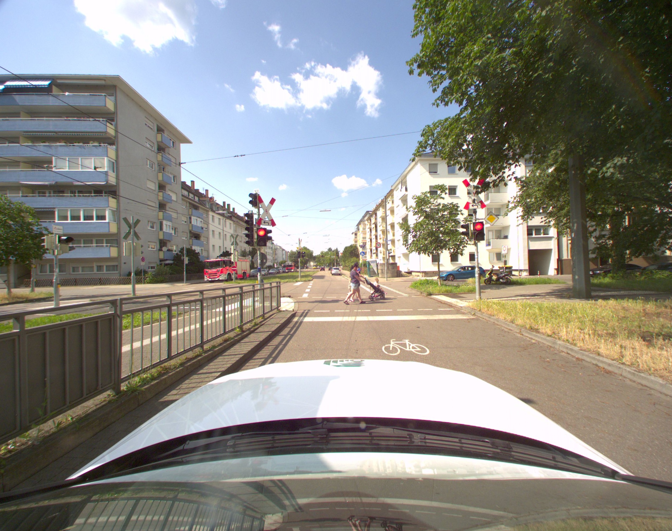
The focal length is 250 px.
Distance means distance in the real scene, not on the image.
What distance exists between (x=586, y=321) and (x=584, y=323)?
0.22ft

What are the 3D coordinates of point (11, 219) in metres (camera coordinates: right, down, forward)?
(-20.94, -2.79, 15.98)

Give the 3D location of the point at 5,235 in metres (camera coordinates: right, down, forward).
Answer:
(-20.47, -1.70, 15.33)

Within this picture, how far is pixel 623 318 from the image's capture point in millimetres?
5523

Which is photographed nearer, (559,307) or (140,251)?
(559,307)

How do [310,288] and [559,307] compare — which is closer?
[559,307]

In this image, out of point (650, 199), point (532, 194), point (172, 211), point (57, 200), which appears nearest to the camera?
point (650, 199)

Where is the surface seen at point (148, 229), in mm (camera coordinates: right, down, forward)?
(-25432, -4510, 33261)

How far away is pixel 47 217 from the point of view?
28229mm

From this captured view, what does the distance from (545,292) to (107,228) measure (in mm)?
38146

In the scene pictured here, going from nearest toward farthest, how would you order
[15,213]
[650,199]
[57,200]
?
[650,199]
[15,213]
[57,200]

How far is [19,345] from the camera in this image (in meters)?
5.15

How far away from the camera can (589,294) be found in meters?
9.54

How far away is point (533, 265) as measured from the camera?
3203cm

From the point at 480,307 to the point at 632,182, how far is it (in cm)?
1083

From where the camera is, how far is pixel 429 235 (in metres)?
14.2

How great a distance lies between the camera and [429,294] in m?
12.3

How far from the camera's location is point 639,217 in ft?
34.3

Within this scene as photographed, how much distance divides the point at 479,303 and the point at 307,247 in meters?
21.3

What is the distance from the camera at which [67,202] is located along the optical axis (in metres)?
27.0

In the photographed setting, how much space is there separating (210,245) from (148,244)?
1984 cm

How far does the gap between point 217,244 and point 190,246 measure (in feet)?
36.1
